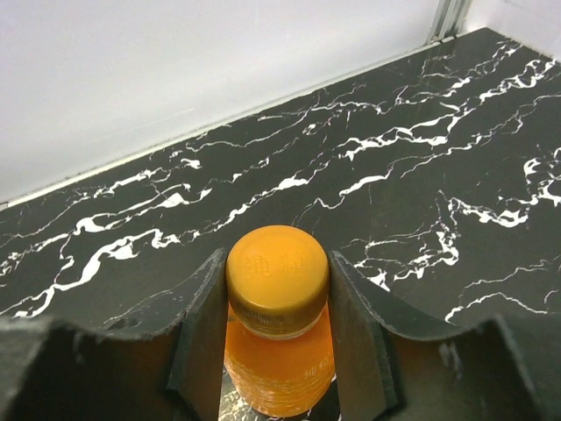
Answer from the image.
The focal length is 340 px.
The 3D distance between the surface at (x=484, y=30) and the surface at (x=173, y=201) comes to 503 millimetres.
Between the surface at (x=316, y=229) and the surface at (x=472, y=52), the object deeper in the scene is the surface at (x=472, y=52).
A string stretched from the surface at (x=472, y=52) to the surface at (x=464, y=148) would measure 201 millimetres.
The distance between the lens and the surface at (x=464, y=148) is 347 millimetres.
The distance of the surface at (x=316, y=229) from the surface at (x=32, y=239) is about 244 millimetres.
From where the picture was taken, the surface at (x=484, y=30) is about 495 millimetres away.
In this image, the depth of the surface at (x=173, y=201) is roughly 314 millimetres.
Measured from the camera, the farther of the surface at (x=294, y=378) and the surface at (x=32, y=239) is the surface at (x=32, y=239).
